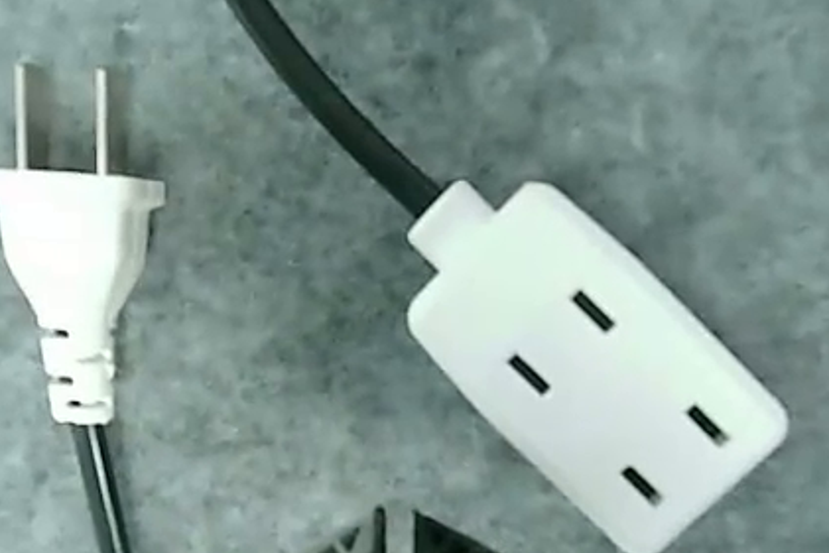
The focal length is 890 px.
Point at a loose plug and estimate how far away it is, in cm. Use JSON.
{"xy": [67, 246], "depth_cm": 13.0}
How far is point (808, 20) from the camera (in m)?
0.13
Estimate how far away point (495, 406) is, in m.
0.12
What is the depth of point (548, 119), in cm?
13.2
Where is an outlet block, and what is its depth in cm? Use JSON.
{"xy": [599, 368], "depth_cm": 11.9}
